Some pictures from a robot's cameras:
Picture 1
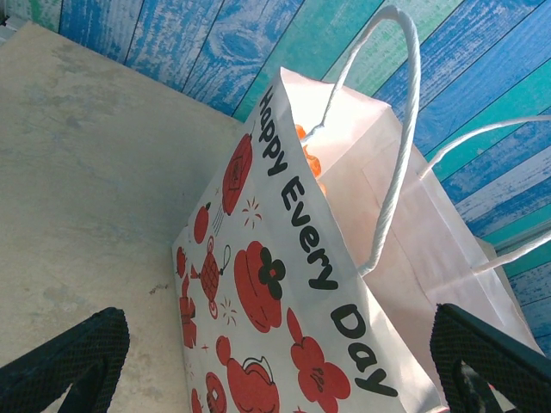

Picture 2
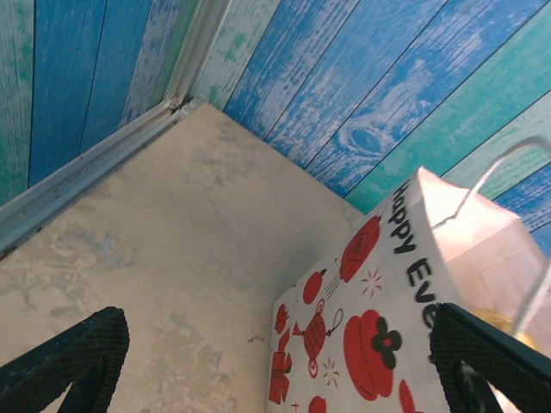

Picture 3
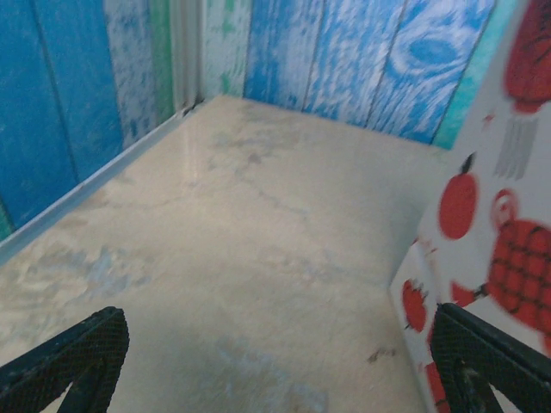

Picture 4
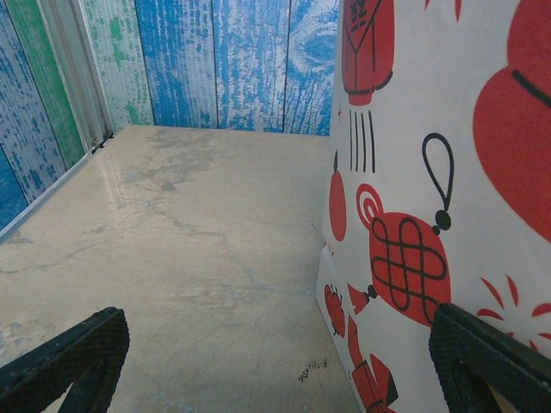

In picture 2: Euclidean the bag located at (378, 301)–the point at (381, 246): 4 centimetres
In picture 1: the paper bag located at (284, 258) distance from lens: 19 centimetres
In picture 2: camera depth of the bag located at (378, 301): 23 centimetres
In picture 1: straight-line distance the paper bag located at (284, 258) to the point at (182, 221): 26 centimetres
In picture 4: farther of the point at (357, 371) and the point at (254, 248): the point at (254, 248)
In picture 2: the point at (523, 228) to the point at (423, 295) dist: 15 centimetres
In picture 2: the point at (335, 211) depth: 61 centimetres
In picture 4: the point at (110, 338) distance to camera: 9 centimetres
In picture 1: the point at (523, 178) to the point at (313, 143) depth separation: 45 centimetres
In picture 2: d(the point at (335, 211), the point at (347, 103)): 19 centimetres
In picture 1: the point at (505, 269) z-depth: 93 centimetres
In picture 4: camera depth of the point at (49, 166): 42 centimetres
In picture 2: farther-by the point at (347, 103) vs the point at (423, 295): 35 centimetres
